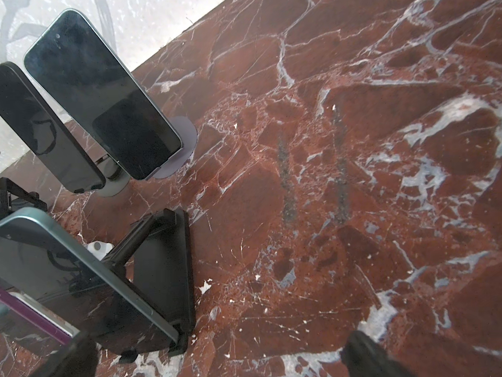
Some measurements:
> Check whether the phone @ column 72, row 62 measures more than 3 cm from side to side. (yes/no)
Yes
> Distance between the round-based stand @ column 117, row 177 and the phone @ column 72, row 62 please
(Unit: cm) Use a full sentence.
The vector from the round-based stand @ column 117, row 177 to the phone @ column 72, row 62 has a length of 16.5 cm.
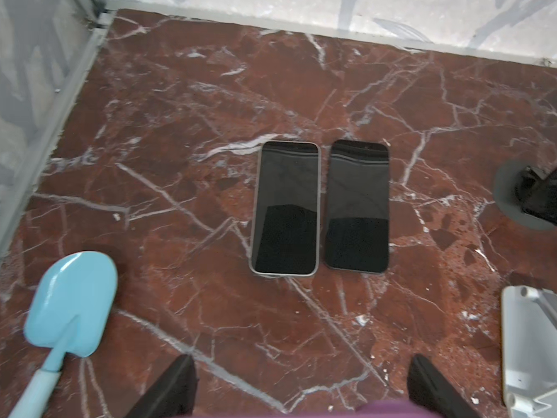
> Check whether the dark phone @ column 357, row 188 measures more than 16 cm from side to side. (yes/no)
No
